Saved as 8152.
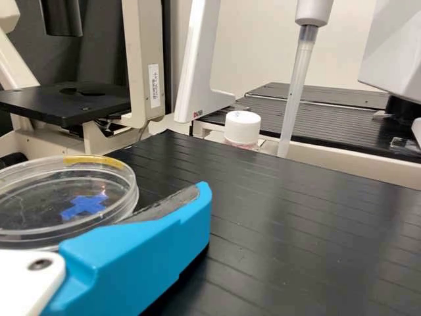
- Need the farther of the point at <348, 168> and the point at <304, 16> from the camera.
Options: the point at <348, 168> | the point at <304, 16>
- the point at <348, 168>
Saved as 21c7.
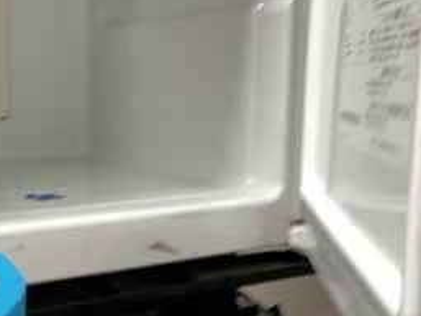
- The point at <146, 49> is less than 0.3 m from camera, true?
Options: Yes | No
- No
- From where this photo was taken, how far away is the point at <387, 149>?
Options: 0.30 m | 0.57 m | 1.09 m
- 0.30 m
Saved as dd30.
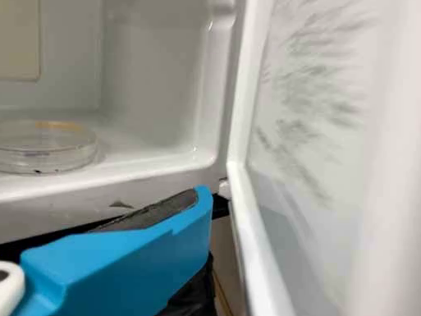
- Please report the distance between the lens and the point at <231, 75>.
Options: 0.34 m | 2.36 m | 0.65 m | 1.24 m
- 0.34 m
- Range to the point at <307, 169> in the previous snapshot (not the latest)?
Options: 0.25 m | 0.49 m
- 0.49 m
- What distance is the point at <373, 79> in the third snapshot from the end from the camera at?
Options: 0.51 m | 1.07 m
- 0.51 m
